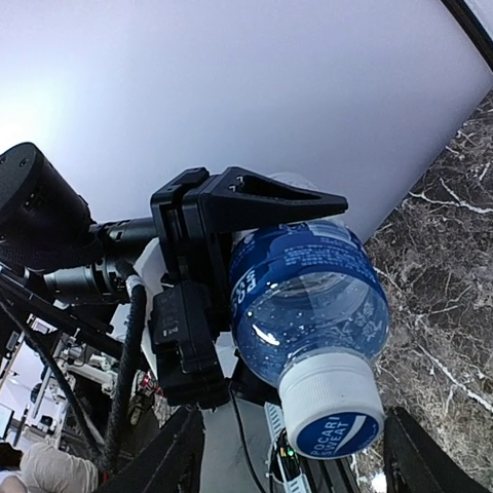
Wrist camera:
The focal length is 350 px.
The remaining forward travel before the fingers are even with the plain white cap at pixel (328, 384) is 0.006 m.
